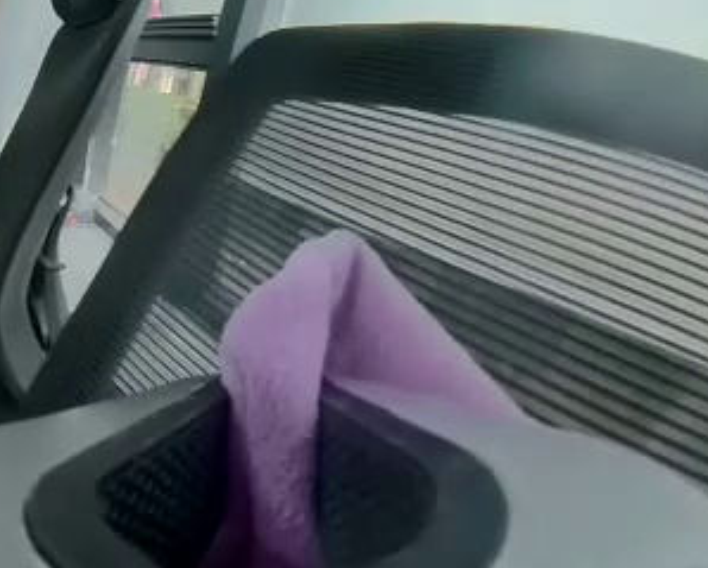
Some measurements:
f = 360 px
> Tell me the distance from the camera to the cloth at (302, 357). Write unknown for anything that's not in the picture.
Roughly 10.2cm from the viewpoint.
